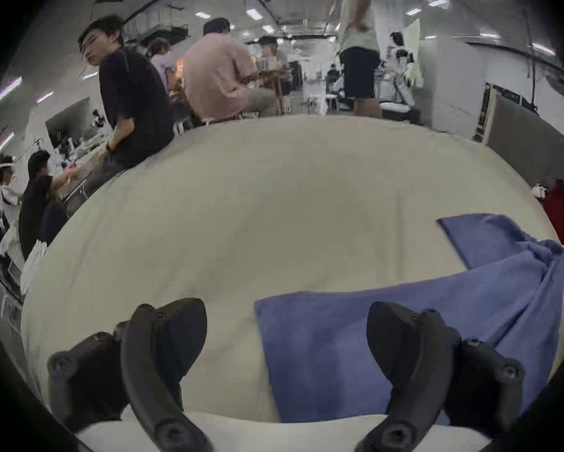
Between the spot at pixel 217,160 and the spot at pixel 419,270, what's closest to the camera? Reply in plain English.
The spot at pixel 419,270 sits closer.
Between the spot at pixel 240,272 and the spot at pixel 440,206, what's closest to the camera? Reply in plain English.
The spot at pixel 240,272 sits closer.
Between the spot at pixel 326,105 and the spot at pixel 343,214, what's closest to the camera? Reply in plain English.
The spot at pixel 343,214 sits closer.
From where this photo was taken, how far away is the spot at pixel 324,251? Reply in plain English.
18.7 cm.
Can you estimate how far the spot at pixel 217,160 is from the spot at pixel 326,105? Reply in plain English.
Close to 357.6 cm.
